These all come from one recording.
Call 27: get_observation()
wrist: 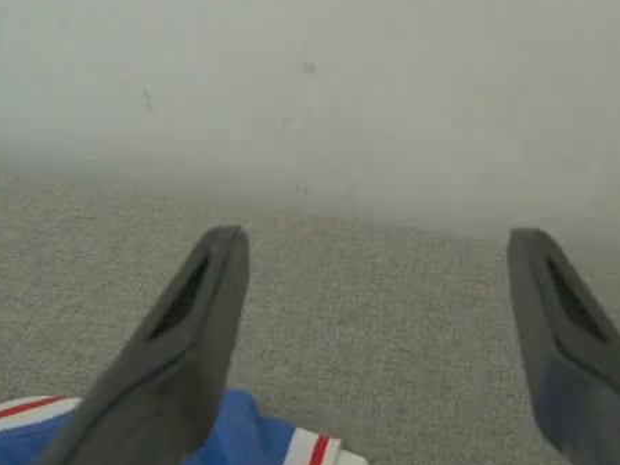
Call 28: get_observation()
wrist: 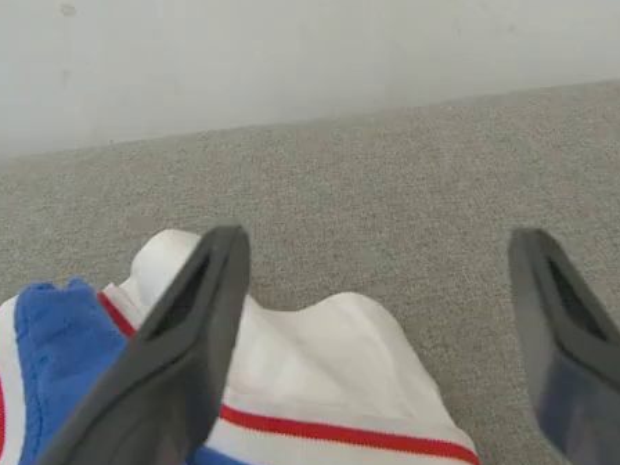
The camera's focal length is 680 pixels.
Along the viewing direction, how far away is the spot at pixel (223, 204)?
About 33.6 cm.

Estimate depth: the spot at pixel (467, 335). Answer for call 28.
25.3 cm or so.

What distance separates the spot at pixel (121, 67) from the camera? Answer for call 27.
The spot at pixel (121, 67) sits about 50.0 cm away.

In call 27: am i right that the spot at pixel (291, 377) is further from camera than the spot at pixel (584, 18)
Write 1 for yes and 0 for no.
0

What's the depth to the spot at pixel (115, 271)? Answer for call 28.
Somewhere near 30.2 cm.

